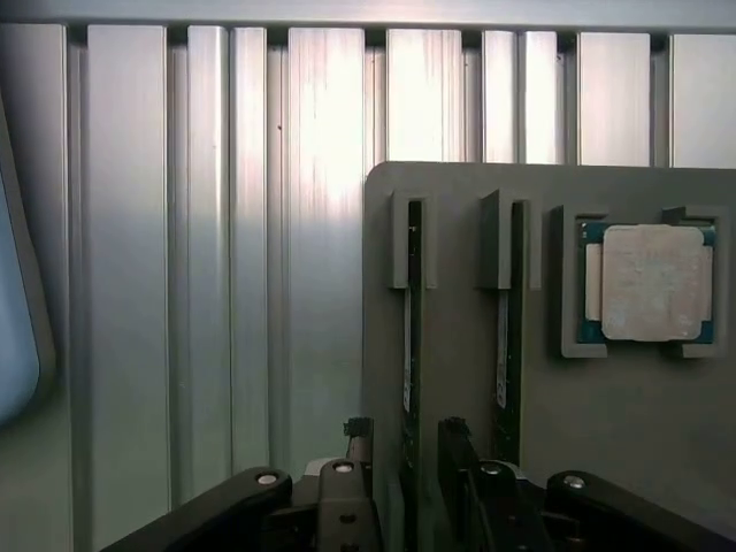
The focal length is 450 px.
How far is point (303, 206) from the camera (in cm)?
18.3
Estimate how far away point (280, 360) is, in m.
0.184
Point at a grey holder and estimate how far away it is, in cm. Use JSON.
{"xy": [461, 196], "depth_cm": 17.9}
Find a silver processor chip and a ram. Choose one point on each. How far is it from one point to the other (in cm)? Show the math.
Silver processor chip: at (650, 282), depth: about 16.7 cm
Ram: at (411, 344), depth: about 16.6 cm
Gap in the image plane: about 9.2 cm
Depth gap = 16.7 - 16.6 = 0.1 cm
Straight-line distance = sqrt(gap in the image plane^2 + depth gap^2) = sqrt(9.2^2 + 0.1^2) = 9.2 cm
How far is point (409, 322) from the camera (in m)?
0.166
